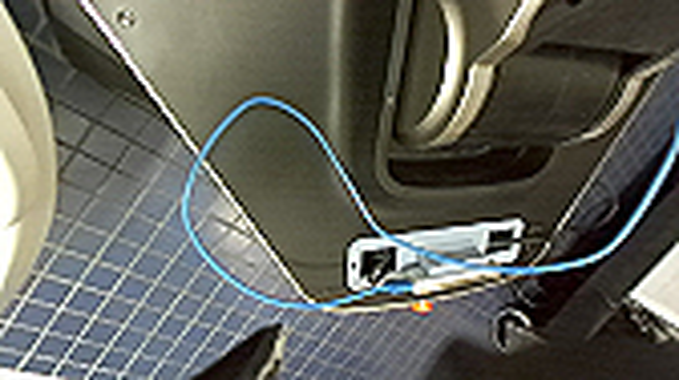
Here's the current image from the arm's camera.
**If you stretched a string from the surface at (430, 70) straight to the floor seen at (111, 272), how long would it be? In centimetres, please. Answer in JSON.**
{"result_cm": 59.1}

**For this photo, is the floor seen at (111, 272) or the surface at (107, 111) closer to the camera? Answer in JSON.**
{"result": "surface at (107, 111)"}

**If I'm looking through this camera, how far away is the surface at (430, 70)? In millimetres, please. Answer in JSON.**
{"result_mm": 243}

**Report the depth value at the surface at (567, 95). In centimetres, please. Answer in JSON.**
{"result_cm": 25.5}

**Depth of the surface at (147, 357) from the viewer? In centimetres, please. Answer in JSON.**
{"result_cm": 66.1}

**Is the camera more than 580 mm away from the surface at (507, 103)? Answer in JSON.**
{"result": false}

